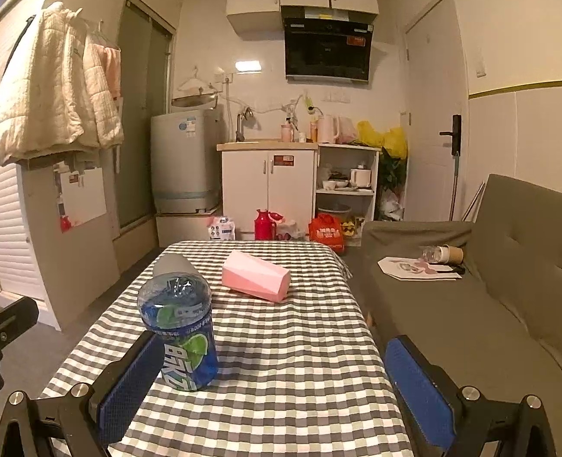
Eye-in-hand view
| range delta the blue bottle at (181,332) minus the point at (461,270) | -74.6 centimetres |
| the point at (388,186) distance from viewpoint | 209.2 centimetres |
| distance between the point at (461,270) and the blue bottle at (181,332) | 114.4 centimetres |
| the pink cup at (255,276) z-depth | 39.0 centimetres |
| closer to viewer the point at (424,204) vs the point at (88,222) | The point at (88,222) |
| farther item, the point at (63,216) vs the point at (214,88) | The point at (214,88) |
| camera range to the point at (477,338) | 54.8 centimetres |
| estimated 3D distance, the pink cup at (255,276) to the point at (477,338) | 65.0 centimetres |
